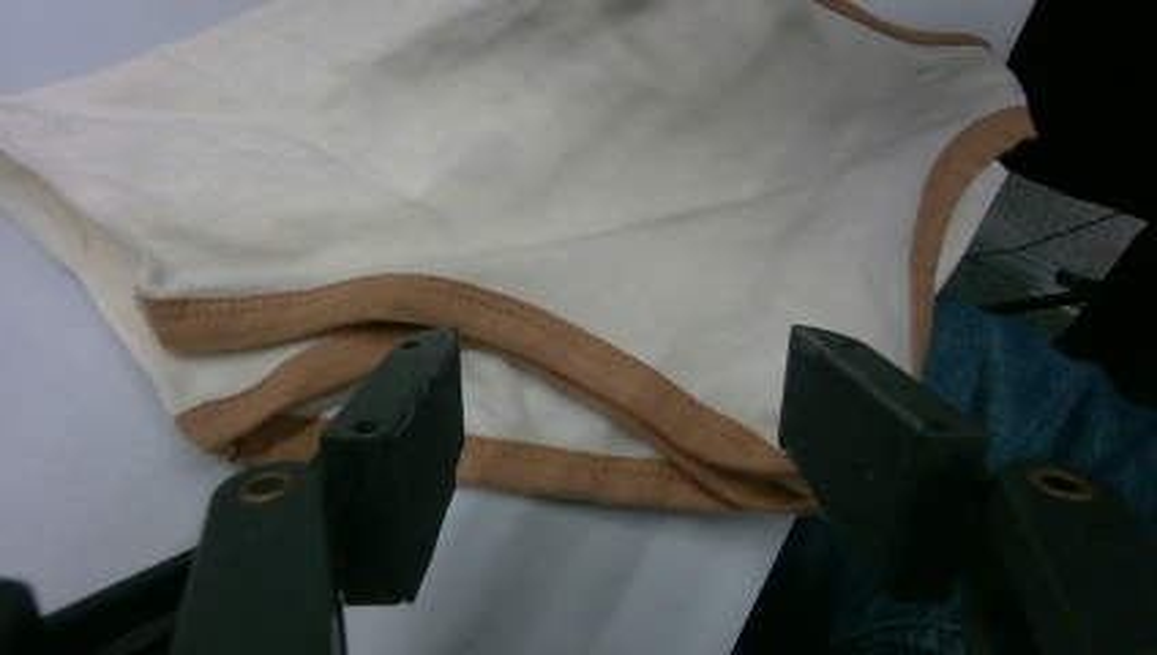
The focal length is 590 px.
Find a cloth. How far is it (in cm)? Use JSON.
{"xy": [620, 184], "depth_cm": 17.7}
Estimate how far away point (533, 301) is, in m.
0.147
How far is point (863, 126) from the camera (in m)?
0.203
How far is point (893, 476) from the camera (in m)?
0.069
